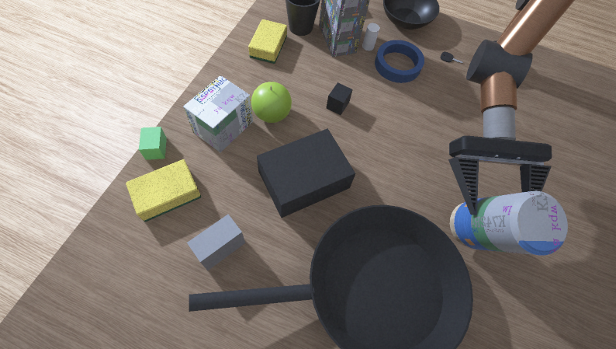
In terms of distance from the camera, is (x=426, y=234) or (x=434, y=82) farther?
(x=434, y=82)

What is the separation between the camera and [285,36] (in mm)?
785

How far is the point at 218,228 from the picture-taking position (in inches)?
20.57

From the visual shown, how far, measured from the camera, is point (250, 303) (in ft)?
1.572

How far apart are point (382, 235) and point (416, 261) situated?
67 mm

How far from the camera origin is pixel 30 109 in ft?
4.568

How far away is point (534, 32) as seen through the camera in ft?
1.661

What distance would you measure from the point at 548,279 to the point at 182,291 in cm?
58.6

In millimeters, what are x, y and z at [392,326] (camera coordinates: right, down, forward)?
(127, 226, 527)

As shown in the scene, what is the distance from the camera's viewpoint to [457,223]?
551 mm

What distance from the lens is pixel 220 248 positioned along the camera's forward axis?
0.513m

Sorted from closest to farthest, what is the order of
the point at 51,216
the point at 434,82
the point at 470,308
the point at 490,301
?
the point at 470,308 < the point at 490,301 < the point at 434,82 < the point at 51,216

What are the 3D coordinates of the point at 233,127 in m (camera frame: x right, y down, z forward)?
(-0.135, -0.085, 0.631)

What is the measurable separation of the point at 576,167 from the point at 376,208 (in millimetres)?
424

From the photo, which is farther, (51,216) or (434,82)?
(51,216)

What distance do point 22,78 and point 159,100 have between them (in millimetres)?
593

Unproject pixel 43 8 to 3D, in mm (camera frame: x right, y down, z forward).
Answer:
(-1260, -789, 1658)

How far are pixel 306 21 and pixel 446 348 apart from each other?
66.1 centimetres

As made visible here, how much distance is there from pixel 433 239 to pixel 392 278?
0.299 feet

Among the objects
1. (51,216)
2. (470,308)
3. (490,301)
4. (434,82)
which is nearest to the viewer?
(470,308)

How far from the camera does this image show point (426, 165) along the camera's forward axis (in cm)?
66.5

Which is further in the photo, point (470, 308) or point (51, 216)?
point (51, 216)

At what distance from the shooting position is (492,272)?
0.580 metres
